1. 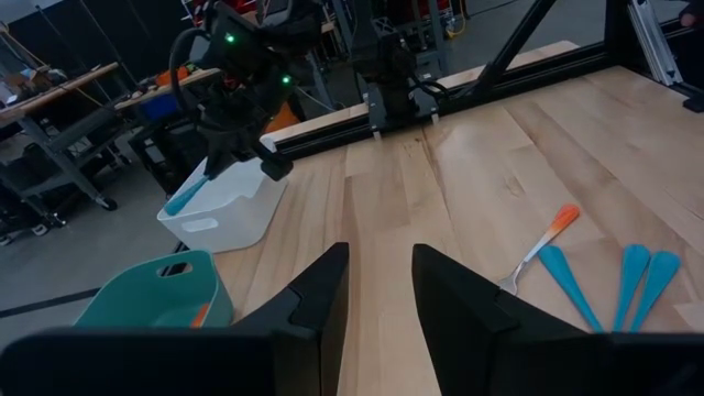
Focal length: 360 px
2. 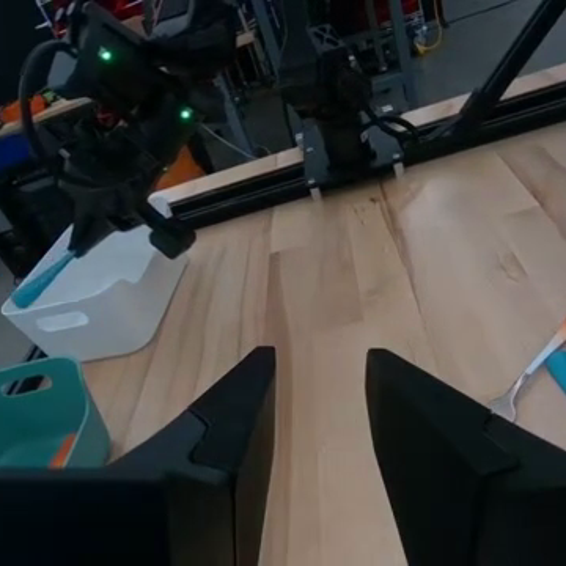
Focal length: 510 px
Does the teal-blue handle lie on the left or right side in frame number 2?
right
